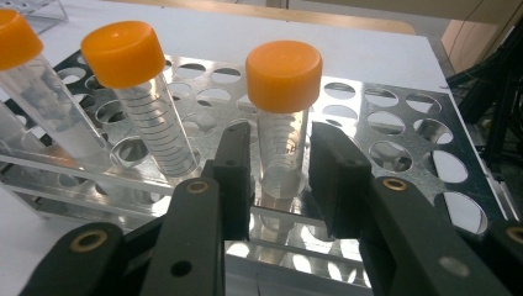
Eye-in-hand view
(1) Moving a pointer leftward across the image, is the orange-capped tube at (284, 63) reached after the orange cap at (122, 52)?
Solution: no
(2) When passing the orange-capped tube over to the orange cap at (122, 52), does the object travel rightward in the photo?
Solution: no
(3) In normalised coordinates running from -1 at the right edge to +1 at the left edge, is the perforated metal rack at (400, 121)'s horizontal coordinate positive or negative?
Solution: negative
